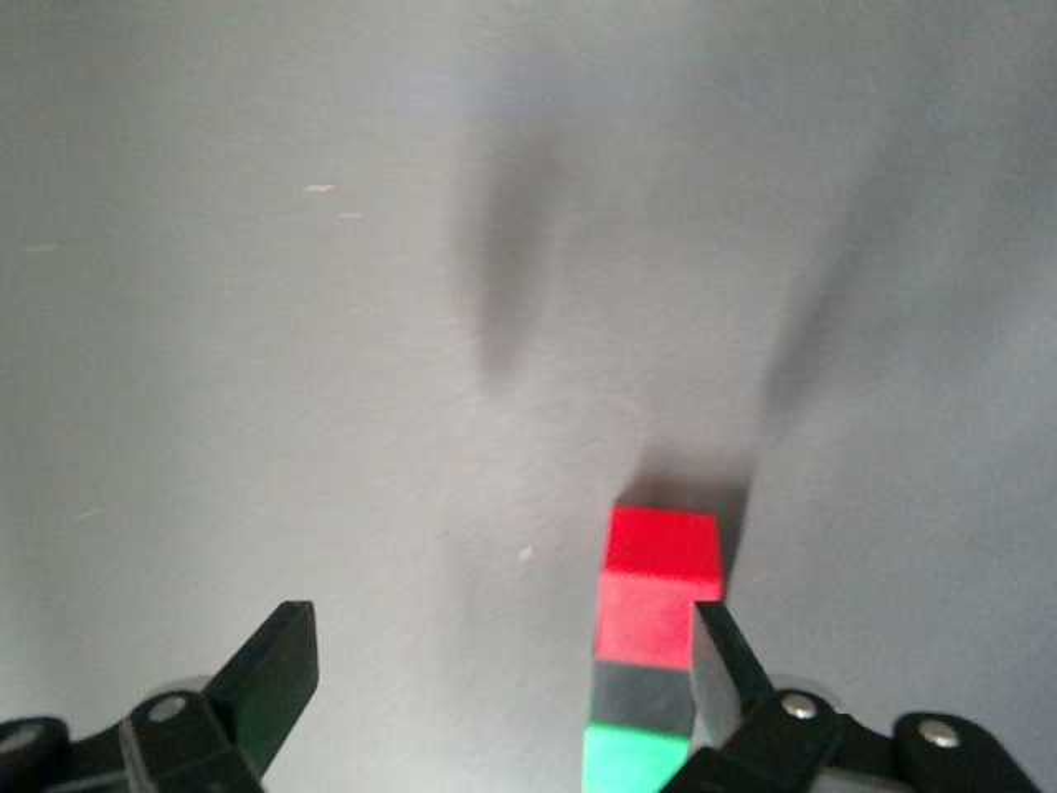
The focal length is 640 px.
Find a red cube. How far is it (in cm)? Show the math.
Position in the image: (663, 565)
Opposite edges: (653, 664), (669, 510)
Span in pixels = √((669 − 653)² + (664 − 510)²) = 155 px
Actual span ≈ 4.8 cm
Depth = focal length × actual span / span in pixels = 640 × 4.8 / 155 = 19.8 cm
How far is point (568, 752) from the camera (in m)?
0.27
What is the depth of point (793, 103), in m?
0.16
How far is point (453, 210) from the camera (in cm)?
18.5
